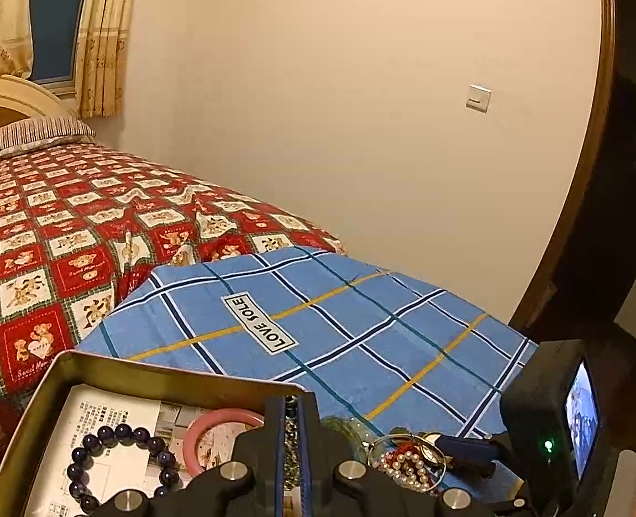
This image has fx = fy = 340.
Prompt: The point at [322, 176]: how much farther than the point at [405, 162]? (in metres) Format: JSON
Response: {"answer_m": 0.25}

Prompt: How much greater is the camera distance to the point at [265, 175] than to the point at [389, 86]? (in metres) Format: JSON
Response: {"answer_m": 0.51}

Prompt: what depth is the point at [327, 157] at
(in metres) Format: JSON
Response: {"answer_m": 1.57}

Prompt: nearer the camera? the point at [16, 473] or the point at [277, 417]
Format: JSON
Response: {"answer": "point at [277, 417]"}

